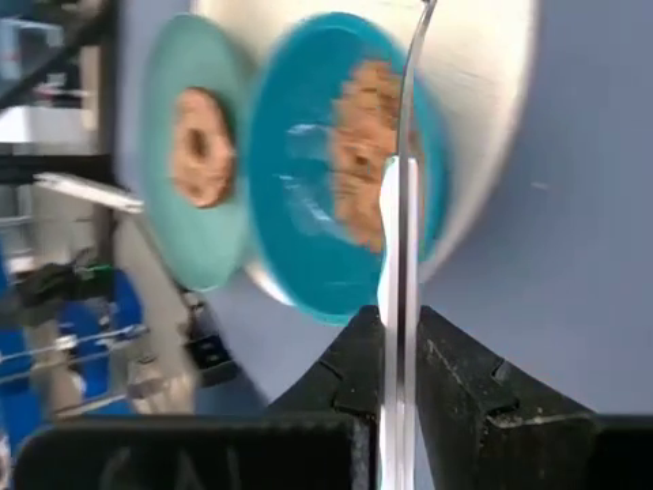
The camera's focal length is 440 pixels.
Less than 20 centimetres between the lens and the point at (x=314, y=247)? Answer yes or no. No
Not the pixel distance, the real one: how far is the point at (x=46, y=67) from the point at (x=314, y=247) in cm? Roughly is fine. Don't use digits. Fifty-five centimetres
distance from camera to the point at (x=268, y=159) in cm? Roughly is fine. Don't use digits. Twenty-seven centimetres
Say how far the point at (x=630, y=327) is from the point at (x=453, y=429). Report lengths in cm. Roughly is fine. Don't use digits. Fifteen centimetres
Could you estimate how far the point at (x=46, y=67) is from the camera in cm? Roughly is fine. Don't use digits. Sixty centimetres
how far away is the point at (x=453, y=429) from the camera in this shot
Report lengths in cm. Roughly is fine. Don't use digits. Seven centimetres
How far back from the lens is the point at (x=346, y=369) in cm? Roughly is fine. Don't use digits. Seven centimetres
